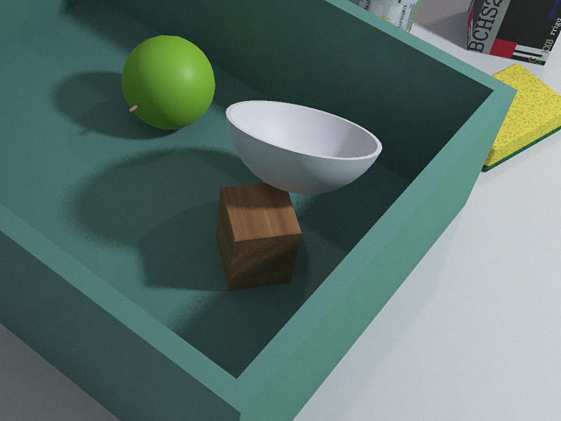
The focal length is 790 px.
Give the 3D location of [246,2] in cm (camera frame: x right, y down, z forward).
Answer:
(-2.7, -16.3, 61.9)

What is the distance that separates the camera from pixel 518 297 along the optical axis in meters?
0.571

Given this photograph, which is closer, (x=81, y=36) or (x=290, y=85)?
(x=290, y=85)

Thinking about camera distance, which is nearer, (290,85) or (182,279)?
(182,279)

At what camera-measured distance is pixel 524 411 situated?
0.513 m

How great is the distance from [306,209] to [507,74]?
0.231m

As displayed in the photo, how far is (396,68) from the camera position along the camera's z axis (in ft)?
1.860

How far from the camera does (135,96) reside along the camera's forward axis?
1.943ft

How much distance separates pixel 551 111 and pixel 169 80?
31.9cm

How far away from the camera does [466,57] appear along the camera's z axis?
2.434 ft

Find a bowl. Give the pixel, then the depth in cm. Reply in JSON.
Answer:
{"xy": [303, 137], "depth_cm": 57.0}

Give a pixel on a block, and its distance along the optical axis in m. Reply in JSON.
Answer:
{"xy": [257, 236], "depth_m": 0.501}

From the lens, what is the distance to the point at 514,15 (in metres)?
0.712

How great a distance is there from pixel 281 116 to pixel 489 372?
22.7cm

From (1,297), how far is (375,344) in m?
0.241

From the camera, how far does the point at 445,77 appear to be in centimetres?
54.5

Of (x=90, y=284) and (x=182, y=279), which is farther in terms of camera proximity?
(x=182, y=279)

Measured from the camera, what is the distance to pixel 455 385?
519mm

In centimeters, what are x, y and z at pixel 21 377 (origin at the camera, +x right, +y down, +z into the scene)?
(-15.9, 10.3, 48.7)
